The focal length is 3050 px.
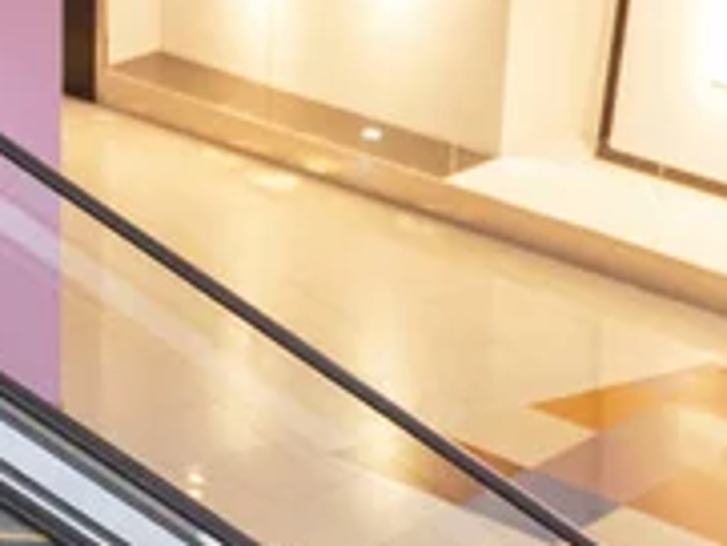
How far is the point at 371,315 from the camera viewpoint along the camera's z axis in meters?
14.1

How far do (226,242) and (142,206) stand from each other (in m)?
0.64

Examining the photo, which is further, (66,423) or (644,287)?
(644,287)

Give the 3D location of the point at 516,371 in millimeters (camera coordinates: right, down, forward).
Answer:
(675, 438, 13675)

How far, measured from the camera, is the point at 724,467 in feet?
42.4

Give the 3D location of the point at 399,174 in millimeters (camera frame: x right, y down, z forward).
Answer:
(183, -505, 15751)

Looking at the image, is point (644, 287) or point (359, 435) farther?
point (644, 287)

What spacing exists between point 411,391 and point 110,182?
2953 millimetres

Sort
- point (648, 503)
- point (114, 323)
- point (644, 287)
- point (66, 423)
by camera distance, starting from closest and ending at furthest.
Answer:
point (66, 423), point (114, 323), point (648, 503), point (644, 287)

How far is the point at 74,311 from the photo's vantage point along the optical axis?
10.0 meters

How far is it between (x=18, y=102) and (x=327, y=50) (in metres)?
5.52

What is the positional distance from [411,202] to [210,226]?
1193 mm

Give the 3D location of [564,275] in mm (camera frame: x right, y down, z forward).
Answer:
(967, 11, 14918)

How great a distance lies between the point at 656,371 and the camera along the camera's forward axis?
13.9 m

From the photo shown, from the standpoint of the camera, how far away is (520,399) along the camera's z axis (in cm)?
1338

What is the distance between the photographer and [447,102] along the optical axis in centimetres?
1582

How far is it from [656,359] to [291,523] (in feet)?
8.99

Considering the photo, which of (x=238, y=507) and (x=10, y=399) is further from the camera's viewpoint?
(x=238, y=507)

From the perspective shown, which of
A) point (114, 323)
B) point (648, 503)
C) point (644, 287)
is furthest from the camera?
point (644, 287)

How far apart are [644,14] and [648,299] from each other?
4.85ft

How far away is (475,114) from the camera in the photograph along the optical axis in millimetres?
15745

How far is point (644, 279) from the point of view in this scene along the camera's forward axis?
14.9 metres

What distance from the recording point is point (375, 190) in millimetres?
15856
